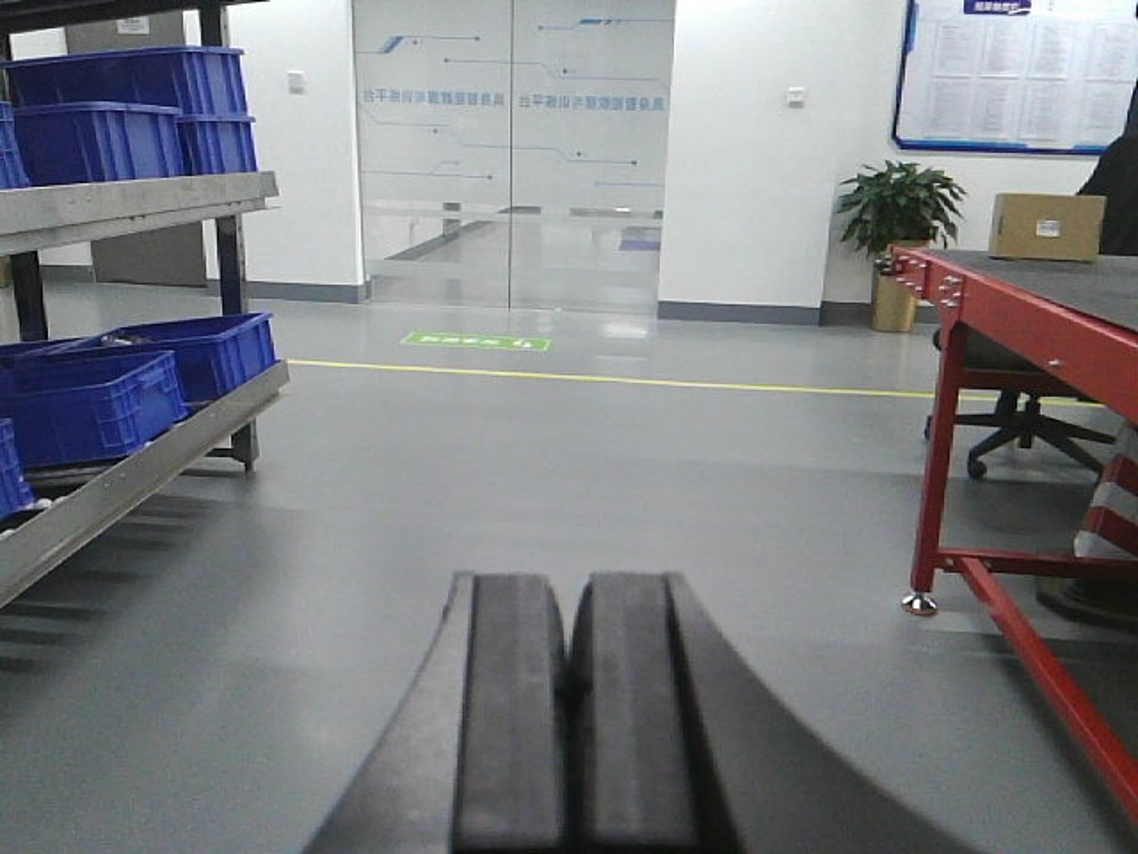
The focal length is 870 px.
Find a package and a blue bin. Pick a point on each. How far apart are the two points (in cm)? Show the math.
Package: at (1033, 223), depth ≈ 208.0 cm
Blue bin: at (93, 141), depth ≈ 166.1 cm
Offset in the image plane ≈ 199.2 cm
Depth offset = 208.0 − 166.1 = 41.9 cm
Straight-line distance = √(offset in the image plane² + depth offset²) = √(199.2² + 41.9²) = 203.6 cm
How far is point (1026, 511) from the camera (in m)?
2.560
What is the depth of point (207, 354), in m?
2.210
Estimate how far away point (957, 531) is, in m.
2.437
